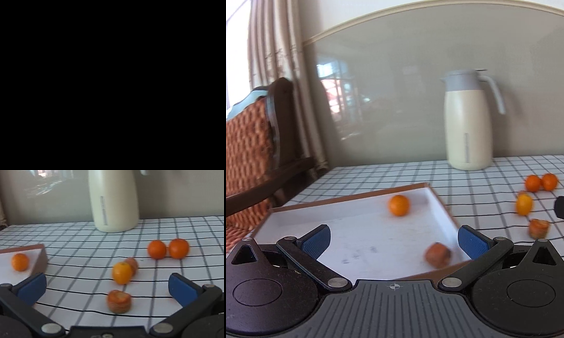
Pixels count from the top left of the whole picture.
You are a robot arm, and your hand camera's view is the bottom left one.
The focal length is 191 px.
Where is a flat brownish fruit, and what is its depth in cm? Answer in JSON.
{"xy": [119, 301], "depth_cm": 23.9}
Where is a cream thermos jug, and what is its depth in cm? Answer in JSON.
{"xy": [112, 184], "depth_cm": 48.6}
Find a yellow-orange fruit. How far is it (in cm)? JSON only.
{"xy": [122, 273], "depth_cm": 29.4}
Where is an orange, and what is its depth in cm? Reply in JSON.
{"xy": [20, 262], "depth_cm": 36.9}
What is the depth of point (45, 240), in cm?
54.5
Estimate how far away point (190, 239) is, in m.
0.42
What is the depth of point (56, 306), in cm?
27.2
